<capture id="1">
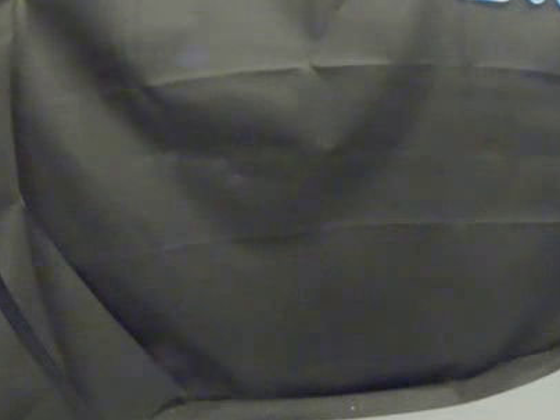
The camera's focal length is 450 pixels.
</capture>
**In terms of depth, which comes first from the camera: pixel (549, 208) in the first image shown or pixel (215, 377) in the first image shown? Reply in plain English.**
Looks like pixel (549, 208) in the first image shown.

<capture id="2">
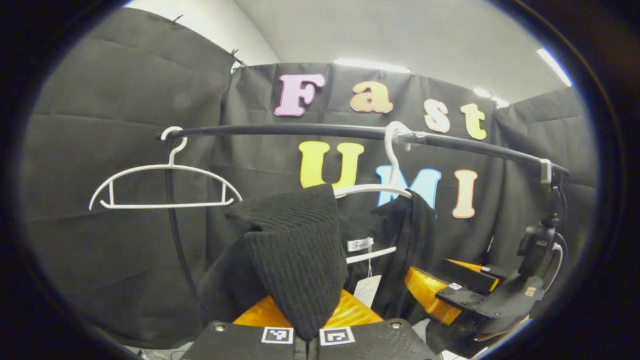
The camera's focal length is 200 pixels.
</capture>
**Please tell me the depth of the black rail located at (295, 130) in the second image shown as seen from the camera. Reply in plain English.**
I'd say 11.2in.

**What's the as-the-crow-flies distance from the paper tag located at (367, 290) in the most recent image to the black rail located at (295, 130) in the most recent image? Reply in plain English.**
About 12.3in.

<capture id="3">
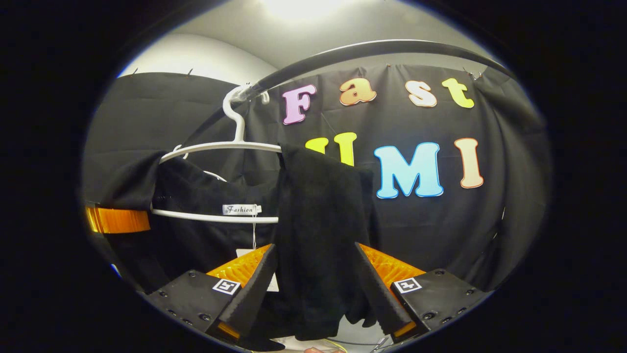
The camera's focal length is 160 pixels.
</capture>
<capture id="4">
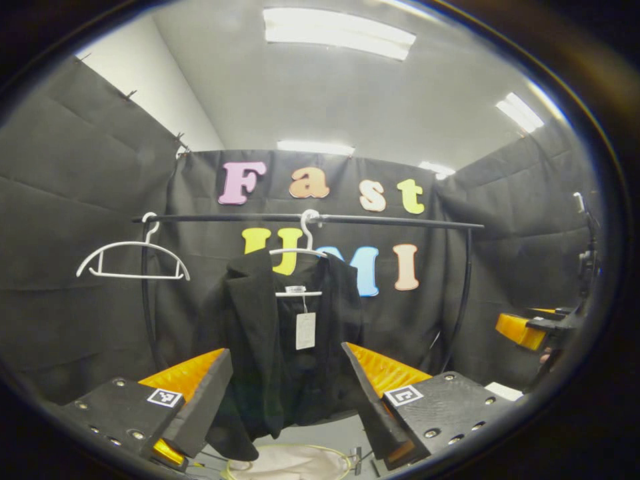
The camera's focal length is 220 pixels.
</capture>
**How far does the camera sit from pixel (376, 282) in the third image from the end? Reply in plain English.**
10.5in from the camera.

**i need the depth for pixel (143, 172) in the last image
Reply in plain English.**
About 34.9in.

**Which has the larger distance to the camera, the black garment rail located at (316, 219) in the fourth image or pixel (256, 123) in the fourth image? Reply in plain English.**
It would be pixel (256, 123) in the fourth image.

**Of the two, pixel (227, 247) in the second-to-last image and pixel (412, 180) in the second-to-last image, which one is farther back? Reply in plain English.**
Pixel (412, 180) in the second-to-last image, by depth.

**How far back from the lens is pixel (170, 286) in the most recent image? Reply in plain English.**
Looks like 37.1in.

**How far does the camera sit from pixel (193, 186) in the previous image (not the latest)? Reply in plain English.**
Pixel (193, 186) in the previous image (not the latest) sits about 6.5in away.

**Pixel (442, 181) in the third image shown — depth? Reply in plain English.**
The camera is 23.3in from pixel (442, 181) in the third image shown.

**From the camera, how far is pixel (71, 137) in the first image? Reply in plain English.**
Estimated at 33.0in.

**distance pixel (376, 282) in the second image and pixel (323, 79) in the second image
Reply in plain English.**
~48.1in

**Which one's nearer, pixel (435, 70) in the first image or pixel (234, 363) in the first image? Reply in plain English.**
It looks like pixel (435, 70) in the first image is nearer.

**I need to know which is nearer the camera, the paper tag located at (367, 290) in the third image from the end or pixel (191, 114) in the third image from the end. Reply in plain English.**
That would be the paper tag located at (367, 290) in the third image from the end.

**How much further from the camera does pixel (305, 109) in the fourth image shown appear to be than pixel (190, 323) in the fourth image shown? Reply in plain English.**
55.2in, approximately.

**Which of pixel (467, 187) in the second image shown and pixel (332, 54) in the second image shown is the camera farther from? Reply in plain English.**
Pixel (332, 54) in the second image shown is farther.

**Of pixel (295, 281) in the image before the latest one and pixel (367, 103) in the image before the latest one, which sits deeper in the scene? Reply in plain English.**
Pixel (367, 103) in the image before the latest one is more distant.

